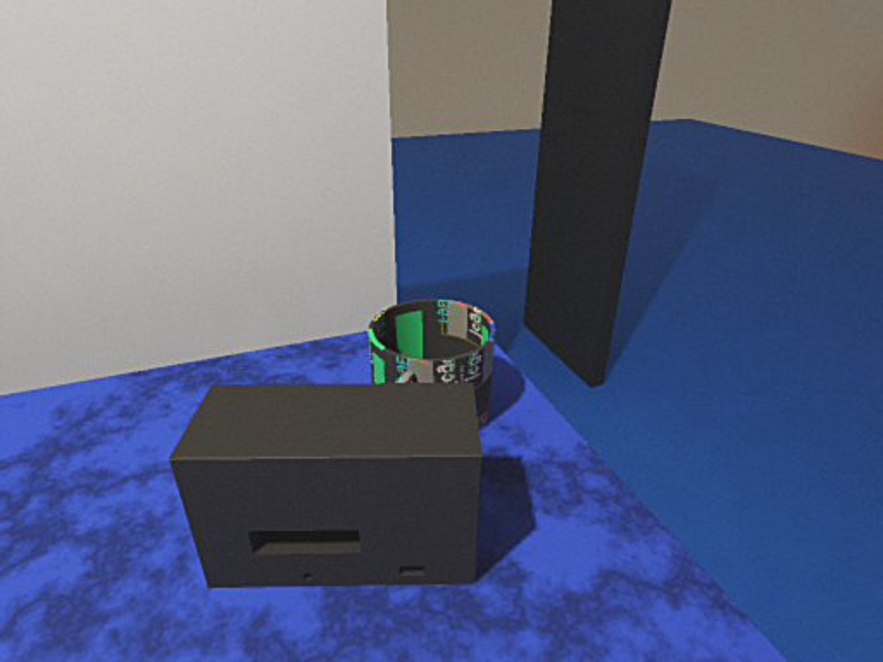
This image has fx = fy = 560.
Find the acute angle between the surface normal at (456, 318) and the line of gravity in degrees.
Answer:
about 90°
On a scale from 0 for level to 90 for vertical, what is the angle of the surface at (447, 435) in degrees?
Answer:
about 0°
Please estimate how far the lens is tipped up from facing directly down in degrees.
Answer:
about 61°
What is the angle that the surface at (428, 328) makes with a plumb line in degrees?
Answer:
about 0°
